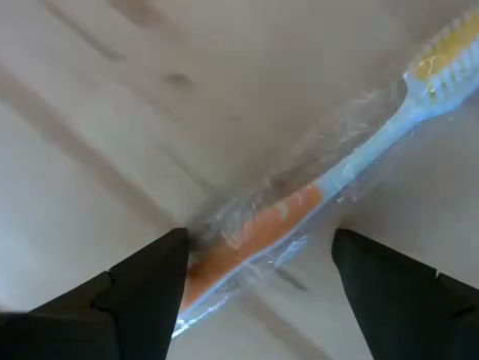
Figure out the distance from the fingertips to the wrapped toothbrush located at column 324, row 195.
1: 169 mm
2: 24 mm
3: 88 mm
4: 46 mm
2
